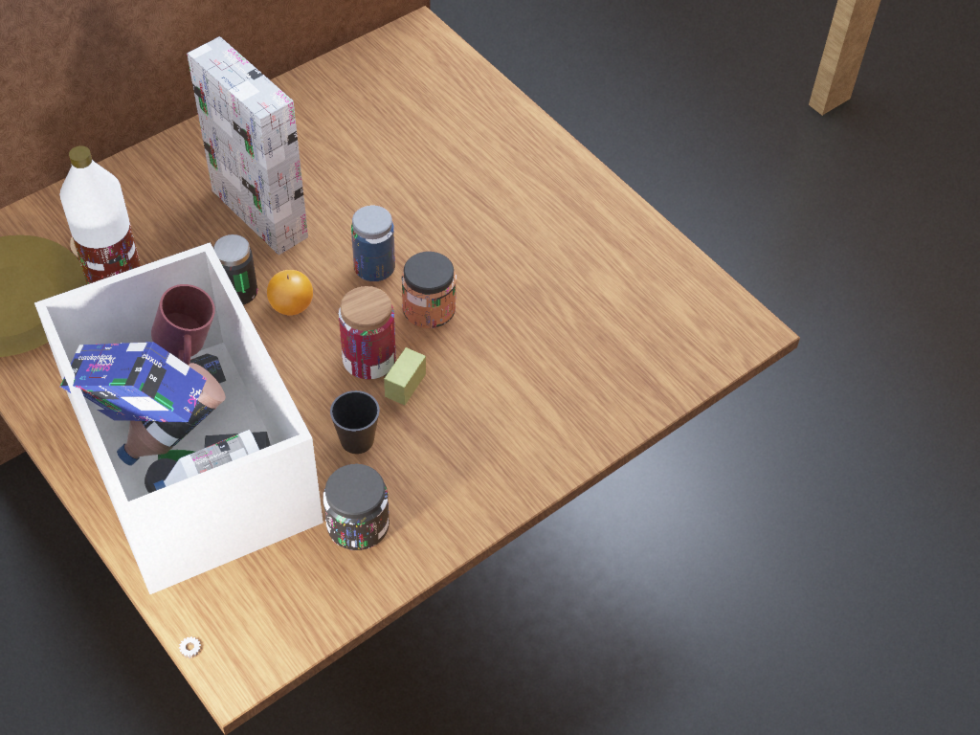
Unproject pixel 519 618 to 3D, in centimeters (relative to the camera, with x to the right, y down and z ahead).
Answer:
(5.5, 47.1, 267.6)

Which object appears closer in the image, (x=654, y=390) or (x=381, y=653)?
(x=654, y=390)

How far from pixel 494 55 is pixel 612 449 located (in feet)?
5.685

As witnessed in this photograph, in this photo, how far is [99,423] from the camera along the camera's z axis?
2.143 meters

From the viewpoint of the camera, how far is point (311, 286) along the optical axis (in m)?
2.260

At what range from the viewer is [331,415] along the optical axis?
81.64 inches

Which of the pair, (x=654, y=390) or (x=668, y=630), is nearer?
(x=654, y=390)

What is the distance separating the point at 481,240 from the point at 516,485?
0.482 meters

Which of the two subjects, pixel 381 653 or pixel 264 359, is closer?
pixel 264 359

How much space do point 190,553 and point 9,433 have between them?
1.007m

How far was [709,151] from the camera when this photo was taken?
3425mm

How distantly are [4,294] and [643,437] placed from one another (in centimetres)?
104.2

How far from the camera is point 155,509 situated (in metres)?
1.832

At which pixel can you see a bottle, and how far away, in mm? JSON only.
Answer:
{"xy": [98, 218], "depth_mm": 2100}

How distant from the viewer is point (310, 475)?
6.381 feet

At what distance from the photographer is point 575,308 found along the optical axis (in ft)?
7.565

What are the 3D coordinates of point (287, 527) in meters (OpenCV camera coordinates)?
(-0.287, 0.227, 2.020)

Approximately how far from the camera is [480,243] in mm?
2383
